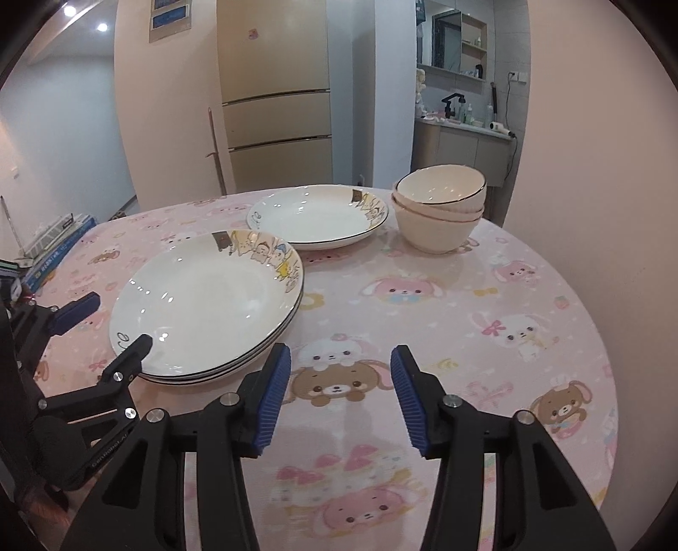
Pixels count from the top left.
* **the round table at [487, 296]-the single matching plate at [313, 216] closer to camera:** The round table.
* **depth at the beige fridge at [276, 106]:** 999 mm.
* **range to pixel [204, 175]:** 1496 mm.
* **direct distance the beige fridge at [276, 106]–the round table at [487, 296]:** 1218 mm.
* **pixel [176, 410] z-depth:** 160 mm.
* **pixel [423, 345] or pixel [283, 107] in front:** Pixel [423, 345].
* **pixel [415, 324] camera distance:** 233 mm.
